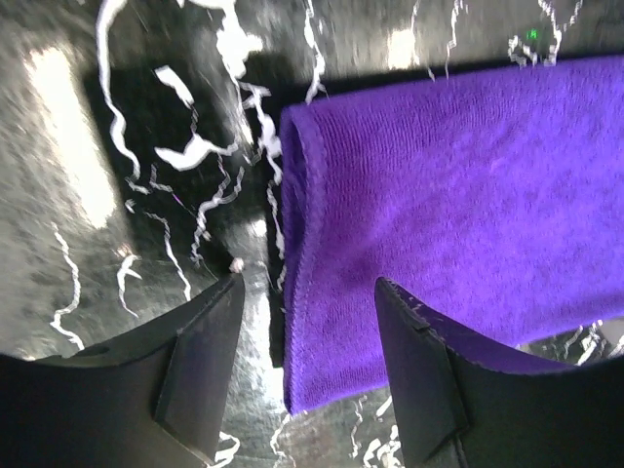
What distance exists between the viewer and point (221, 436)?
7.99 inches

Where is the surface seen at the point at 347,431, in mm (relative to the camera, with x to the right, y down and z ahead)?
(22, 125, 244)

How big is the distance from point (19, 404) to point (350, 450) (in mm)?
260

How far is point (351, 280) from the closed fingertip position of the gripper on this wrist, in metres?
0.017

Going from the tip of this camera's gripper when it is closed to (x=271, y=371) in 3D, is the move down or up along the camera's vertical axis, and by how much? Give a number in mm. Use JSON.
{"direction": "down", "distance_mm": 47}

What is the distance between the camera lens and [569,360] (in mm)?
300

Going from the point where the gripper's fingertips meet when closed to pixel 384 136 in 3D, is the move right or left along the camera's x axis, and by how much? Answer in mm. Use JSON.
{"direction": "right", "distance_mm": 24}

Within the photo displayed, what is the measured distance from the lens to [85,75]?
0.329ft

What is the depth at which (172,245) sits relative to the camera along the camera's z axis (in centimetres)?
13.5

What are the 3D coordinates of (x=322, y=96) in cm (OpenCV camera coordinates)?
(0.3, -4.6, 12.4)

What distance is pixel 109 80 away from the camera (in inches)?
4.04

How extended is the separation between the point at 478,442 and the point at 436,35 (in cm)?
12.1

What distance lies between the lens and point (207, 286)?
0.487ft

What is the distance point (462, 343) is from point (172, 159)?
0.098 m

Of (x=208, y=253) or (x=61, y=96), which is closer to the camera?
(x=61, y=96)

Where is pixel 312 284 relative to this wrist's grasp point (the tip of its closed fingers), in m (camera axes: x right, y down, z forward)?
(0.002, -0.002, -0.007)

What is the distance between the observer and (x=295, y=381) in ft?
0.547

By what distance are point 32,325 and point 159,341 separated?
8.6cm

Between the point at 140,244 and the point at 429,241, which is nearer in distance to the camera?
the point at 140,244

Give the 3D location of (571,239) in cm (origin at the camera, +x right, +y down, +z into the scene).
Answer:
(13.0, 0.1, 19.0)

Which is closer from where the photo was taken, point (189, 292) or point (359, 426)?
point (189, 292)

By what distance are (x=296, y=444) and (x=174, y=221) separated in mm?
171

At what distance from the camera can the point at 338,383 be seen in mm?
179

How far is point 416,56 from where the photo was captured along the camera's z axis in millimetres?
128

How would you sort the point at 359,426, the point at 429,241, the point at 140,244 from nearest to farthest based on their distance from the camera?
the point at 140,244
the point at 429,241
the point at 359,426

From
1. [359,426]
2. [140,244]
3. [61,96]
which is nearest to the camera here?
[61,96]
